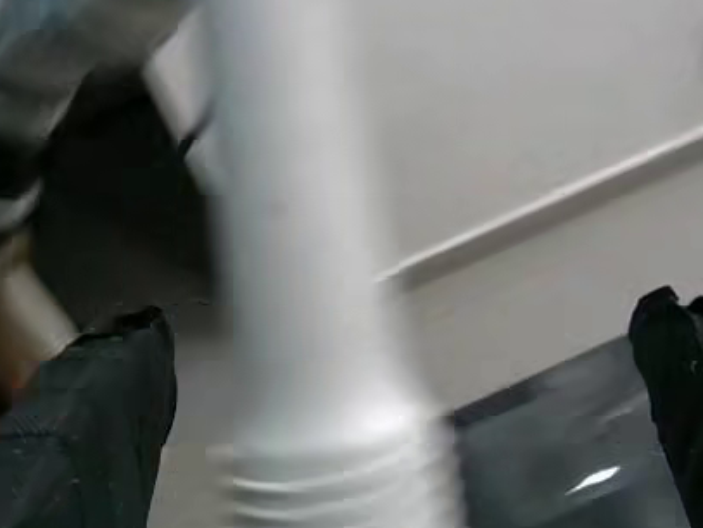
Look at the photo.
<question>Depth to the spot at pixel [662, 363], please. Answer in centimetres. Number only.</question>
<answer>9.4</answer>
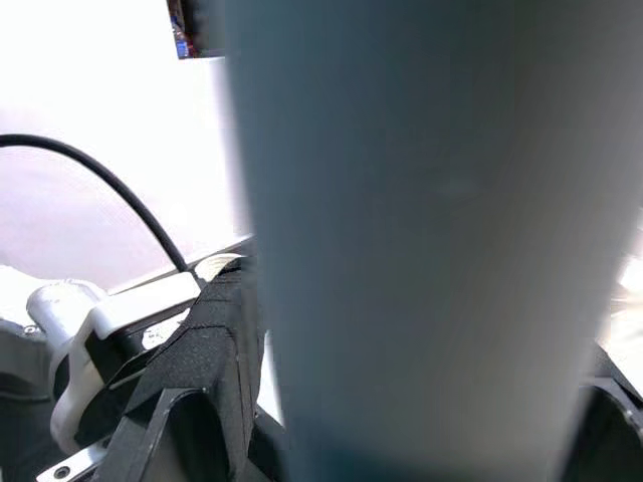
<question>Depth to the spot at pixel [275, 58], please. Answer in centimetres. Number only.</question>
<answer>5.2</answer>
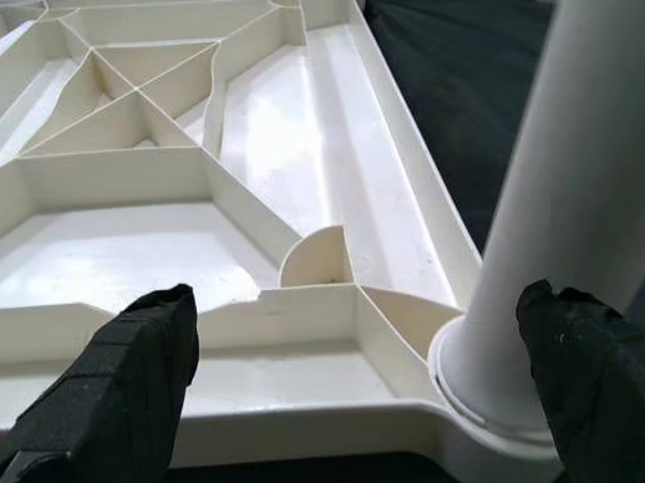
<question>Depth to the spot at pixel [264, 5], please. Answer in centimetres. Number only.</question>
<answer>45.9</answer>
